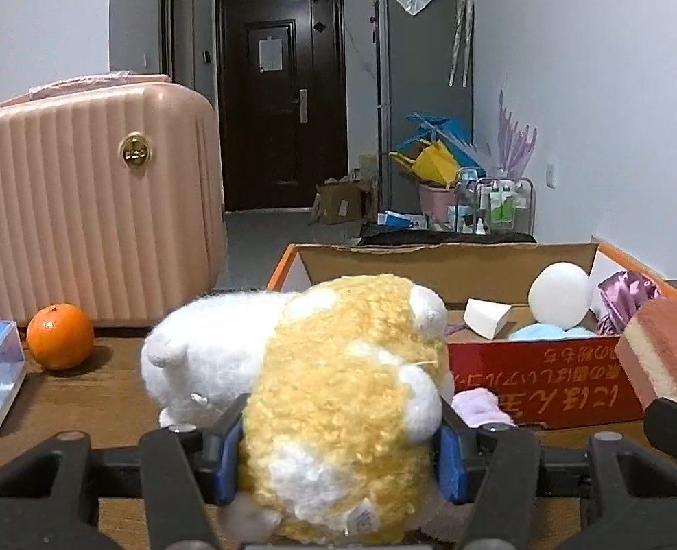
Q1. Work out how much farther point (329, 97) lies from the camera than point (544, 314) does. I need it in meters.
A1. ~4.16 m

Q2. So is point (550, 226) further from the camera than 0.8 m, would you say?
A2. Yes

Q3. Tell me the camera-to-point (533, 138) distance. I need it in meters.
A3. ~1.95 m

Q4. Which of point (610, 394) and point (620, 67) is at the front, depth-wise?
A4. Point (610, 394)

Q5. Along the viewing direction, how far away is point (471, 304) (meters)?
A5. ~0.48 m

